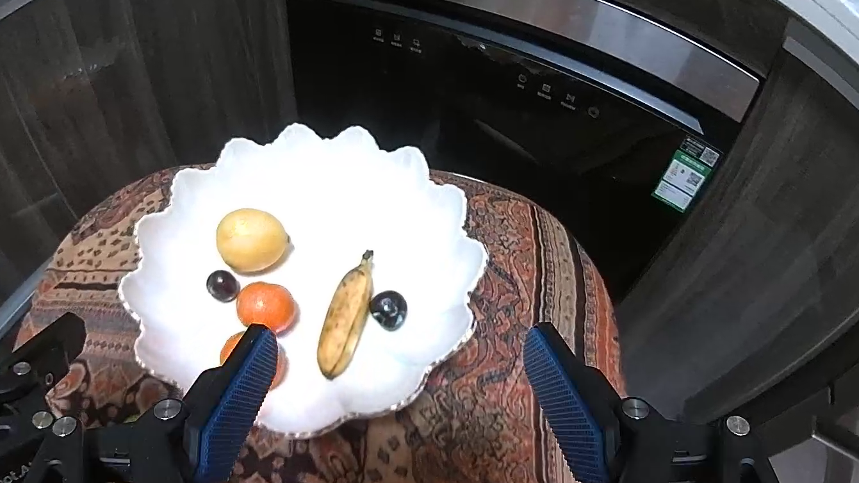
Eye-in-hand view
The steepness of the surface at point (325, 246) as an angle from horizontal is 11 deg.
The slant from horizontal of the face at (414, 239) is 38 deg.
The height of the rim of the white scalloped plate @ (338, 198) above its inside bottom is 59 millimeters.
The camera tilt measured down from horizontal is 51 deg.
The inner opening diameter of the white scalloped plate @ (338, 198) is 262 millimeters.
